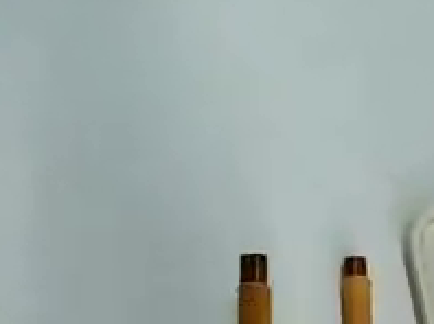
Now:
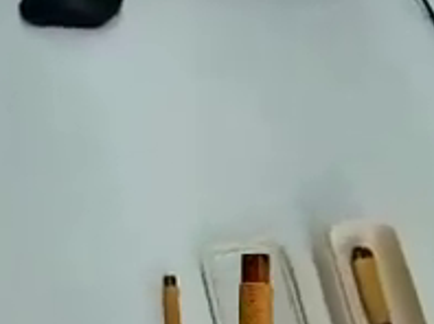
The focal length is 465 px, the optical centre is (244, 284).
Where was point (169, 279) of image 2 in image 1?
[356, 260]
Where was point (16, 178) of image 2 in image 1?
[92, 85]
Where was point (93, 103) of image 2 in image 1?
out of view
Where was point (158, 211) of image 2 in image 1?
[331, 141]
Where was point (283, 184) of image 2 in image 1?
out of view
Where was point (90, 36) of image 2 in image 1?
out of view
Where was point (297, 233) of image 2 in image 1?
out of view
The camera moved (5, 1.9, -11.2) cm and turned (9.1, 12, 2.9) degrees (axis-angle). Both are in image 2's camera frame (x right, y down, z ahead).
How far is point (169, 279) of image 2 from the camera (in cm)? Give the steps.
Same point in image 1: (356, 260)
Lens distortion: small
Corrected for the turn = (356, 260) rotated by (-9.1, -12, -2.9) degrees = (257, 331)
Disparity in x = 257 - 169 = 88 px
Pixels from centre = 257 - 244 = 13 px
Depth = (focal length · move right - pixels from centre · move ahead) / disparity = (465 · 5 - 13 · (-11.2)) / 88 = (2325 - (-145.6)) / 88 = 2470.6 / 88 = 28.1 cm
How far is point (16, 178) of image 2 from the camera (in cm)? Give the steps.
Same point in image 1: (92, 85)
Lens distortion: too large to triangulate
Depth ≈ 28.6 cm
